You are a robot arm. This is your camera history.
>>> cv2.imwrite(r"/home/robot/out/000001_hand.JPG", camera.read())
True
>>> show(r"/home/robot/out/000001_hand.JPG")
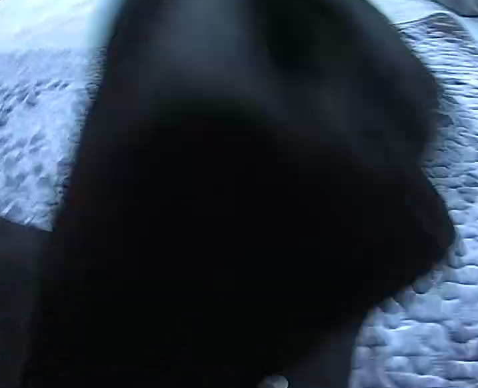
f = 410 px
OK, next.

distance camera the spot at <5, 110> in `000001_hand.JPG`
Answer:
I'd say 54.8 centimetres.
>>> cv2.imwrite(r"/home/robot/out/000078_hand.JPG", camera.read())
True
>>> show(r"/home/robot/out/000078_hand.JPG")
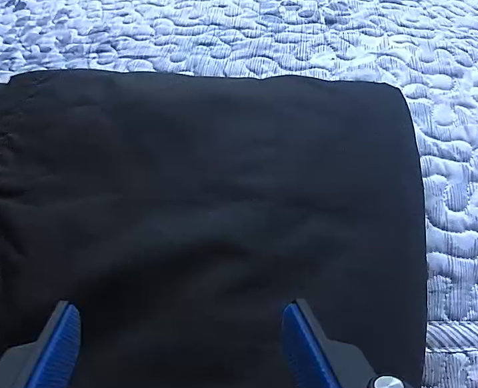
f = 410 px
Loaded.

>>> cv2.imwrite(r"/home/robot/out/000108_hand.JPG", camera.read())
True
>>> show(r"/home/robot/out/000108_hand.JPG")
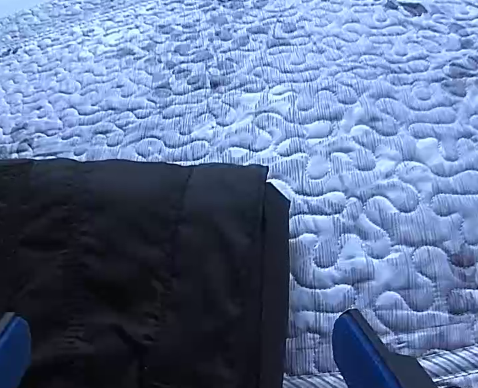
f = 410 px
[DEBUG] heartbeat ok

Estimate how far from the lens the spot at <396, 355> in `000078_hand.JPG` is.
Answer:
Its depth is about 15.2 centimetres.
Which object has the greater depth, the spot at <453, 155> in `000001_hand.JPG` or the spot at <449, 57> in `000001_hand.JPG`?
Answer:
The spot at <449, 57> in `000001_hand.JPG`, I'd say.
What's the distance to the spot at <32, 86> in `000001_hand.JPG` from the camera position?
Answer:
Around 60.7 centimetres.
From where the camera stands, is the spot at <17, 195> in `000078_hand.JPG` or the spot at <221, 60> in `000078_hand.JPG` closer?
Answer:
The spot at <17, 195> in `000078_hand.JPG` is nearer the lens.
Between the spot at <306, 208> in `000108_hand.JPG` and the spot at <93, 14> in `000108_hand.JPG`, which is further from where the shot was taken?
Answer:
The spot at <93, 14> in `000108_hand.JPG` is the more distant one.
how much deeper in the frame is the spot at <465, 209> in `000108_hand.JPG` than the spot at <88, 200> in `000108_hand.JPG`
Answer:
5.9 centimetres farther.
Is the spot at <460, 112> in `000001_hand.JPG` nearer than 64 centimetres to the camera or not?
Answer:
Yes
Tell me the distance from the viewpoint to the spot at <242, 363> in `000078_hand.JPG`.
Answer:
Depth: 15.1 centimetres.
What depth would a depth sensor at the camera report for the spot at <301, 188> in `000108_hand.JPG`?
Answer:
Looks like 27.9 centimetres.
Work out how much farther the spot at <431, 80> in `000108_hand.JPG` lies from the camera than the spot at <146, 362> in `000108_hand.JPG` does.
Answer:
Roughly 16.2 centimetres farther from the camera.
